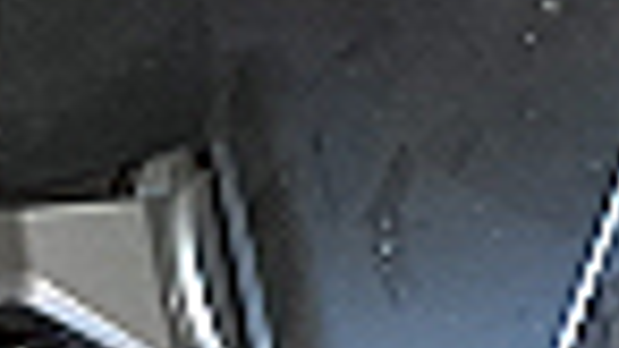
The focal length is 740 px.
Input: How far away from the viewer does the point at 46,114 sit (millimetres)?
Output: 501 mm.
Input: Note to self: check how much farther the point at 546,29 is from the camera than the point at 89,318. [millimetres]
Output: 128 mm.
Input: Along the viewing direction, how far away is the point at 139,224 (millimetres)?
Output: 325 mm.
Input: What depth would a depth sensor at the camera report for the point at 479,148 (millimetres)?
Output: 412 mm.
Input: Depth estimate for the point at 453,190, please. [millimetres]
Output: 411 mm.
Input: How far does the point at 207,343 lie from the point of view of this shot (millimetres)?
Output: 349 mm.
